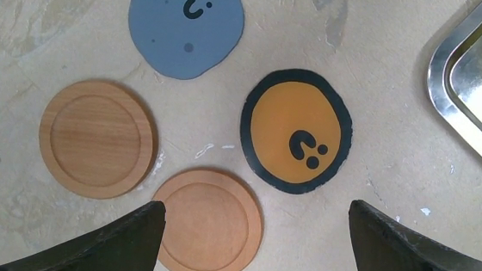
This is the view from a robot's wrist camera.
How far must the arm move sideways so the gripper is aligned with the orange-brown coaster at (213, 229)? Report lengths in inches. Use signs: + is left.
+1.5
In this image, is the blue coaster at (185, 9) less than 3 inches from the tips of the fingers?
Nope.
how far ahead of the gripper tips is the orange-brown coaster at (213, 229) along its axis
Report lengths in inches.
1.9
